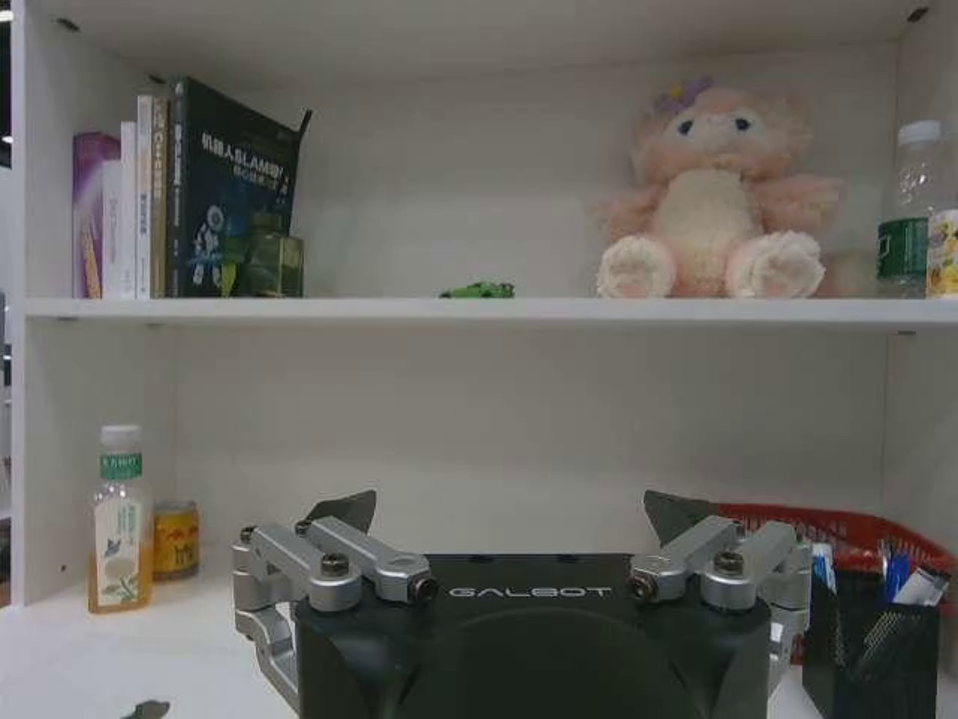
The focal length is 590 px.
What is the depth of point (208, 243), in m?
0.701
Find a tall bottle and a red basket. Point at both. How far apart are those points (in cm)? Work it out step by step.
Tall bottle: pixel (121, 557), depth ≈ 64.5 cm
Red basket: pixel (853, 535), depth ≈ 68.4 cm
Offset in the image plane ≈ 83.4 cm
Depth offset = 68.4 - 64.5 = 3.9 cm
Distance = √(offset in the image plane² + depth offset²) = √(83.4² + 3.9²) = 83.5 cm
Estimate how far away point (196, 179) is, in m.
0.682
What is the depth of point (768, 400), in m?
0.718
